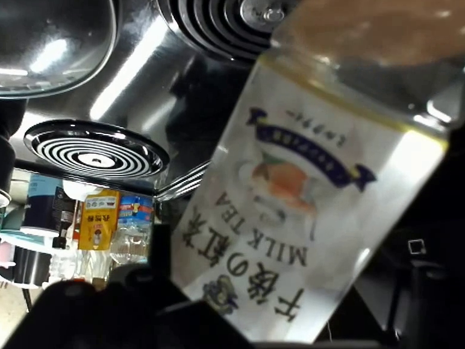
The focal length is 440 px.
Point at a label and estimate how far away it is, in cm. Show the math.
Location: (135, 206)
Edge pixels: (118, 210), (152, 210)
Size in pixels = 152 - 118 = 34 px
True size ≈ 7.4 cm
Depth = focal length * true size / size in pixels = 440 * 7.4 / 34 = 95.8 cm
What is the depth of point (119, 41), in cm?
41.3
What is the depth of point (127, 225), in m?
0.961
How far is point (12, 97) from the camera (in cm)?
37.0
